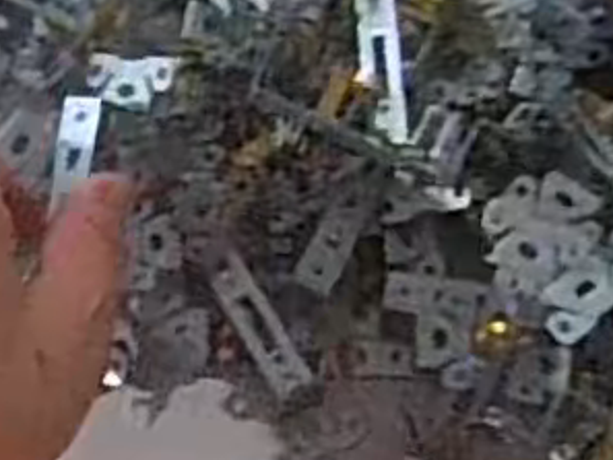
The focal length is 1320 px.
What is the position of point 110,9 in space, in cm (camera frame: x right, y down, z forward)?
(-6.7, -7.5, 45.9)

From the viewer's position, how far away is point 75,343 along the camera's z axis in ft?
1.112

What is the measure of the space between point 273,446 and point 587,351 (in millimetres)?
107

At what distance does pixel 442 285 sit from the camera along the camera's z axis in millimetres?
436

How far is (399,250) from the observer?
44.2cm

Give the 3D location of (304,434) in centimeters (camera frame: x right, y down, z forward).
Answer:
(-0.1, 6.8, 43.7)

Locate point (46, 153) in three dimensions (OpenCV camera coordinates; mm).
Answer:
(-81, -24, 418)

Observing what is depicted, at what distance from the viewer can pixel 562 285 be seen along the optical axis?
40.1cm

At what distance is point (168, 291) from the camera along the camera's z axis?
1.421 ft

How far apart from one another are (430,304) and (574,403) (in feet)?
0.187

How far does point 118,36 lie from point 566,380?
191 mm

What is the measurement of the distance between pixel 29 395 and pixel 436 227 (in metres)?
0.171

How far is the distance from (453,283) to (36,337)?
0.156 meters

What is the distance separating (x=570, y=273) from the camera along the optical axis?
15.89 inches

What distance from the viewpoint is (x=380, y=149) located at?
42.3 cm

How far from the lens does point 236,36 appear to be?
451mm

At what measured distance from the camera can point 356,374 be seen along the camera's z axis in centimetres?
44.1
